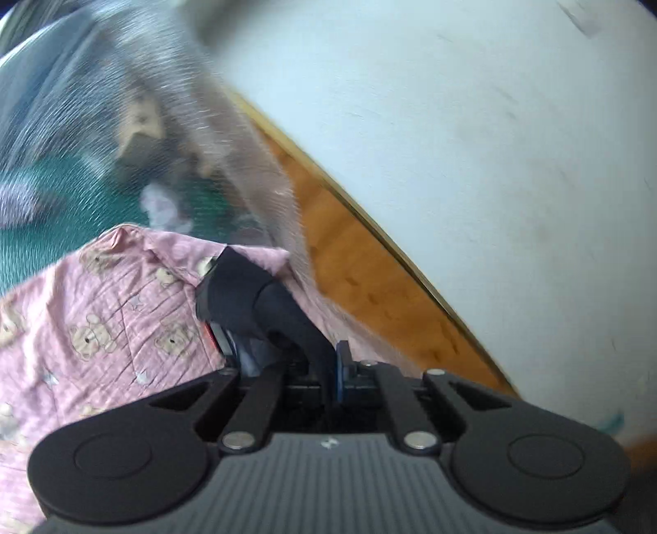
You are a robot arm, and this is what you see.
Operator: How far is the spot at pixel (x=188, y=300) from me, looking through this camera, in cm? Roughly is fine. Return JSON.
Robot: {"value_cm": 46}
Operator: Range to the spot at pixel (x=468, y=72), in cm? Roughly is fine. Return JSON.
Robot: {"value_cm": 47}
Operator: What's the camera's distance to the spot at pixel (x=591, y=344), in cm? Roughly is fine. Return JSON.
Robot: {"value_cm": 70}
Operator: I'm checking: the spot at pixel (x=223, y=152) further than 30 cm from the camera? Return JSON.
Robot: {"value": true}
